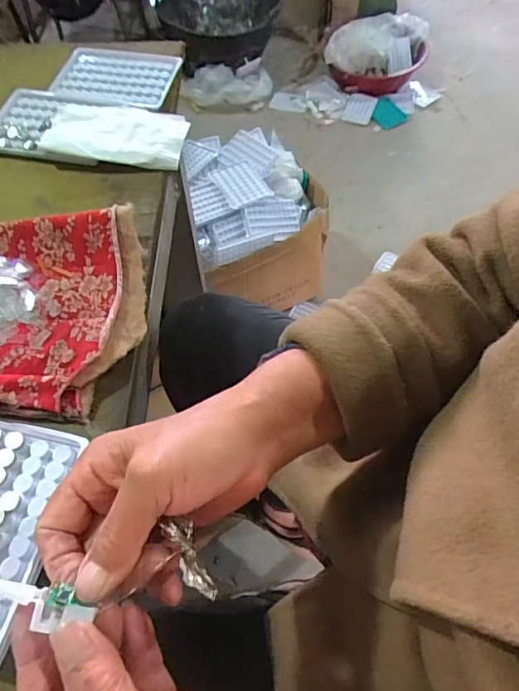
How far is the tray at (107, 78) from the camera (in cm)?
53.5
